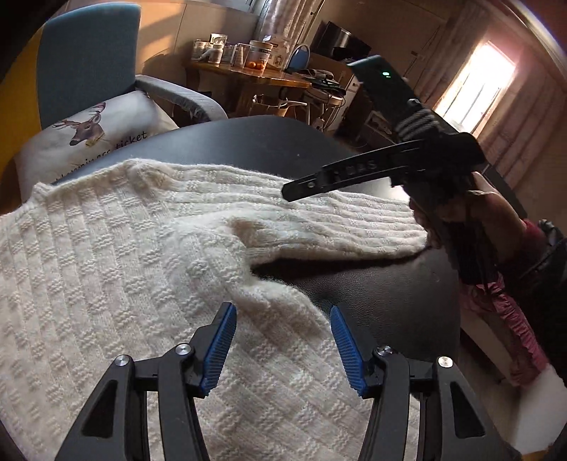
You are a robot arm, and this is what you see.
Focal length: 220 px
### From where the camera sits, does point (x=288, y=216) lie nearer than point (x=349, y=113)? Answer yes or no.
Yes.

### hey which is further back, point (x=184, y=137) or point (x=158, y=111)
Point (x=158, y=111).

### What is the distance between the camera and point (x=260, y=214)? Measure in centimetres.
Approximately 20.9 cm.

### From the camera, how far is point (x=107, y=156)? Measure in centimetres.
Approximately 22.0 cm.

